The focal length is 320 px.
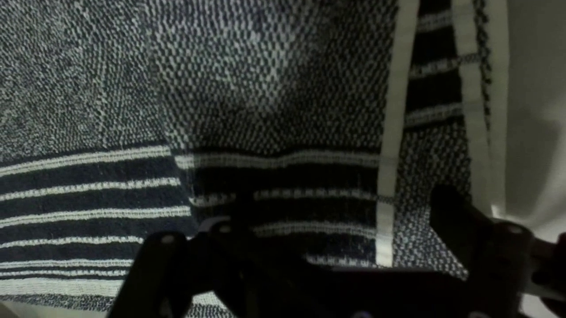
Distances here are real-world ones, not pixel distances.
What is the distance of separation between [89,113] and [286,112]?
0.420 ft

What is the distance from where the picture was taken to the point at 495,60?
137 mm

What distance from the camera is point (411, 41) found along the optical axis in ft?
0.455

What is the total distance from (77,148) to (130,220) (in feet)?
0.194

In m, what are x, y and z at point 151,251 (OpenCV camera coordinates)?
(-0.041, 0.029, 0.101)

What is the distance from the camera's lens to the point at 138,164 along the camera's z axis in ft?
0.664

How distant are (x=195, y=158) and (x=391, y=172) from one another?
9.6 cm

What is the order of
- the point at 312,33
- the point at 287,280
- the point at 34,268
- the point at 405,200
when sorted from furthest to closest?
1. the point at 34,268
2. the point at 405,200
3. the point at 312,33
4. the point at 287,280

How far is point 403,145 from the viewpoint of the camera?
15.3 cm

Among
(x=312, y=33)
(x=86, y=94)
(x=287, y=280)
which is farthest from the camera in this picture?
(x=86, y=94)

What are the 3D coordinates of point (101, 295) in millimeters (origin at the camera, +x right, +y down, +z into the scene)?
(-142, 106, 253)

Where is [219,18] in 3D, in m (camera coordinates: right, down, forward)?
(-0.027, -0.059, 0.135)

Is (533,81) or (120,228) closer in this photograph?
(533,81)

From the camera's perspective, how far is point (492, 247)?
99mm

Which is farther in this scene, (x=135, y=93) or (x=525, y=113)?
(x=135, y=93)

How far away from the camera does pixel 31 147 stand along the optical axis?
0.229 metres

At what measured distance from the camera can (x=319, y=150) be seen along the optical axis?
0.161 metres

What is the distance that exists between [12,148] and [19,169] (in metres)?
0.016

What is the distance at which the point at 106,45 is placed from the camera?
18.3 cm

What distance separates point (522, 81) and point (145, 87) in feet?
0.615

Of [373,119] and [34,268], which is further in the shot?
[34,268]

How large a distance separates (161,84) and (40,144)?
13.6 centimetres

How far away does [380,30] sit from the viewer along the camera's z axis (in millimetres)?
140
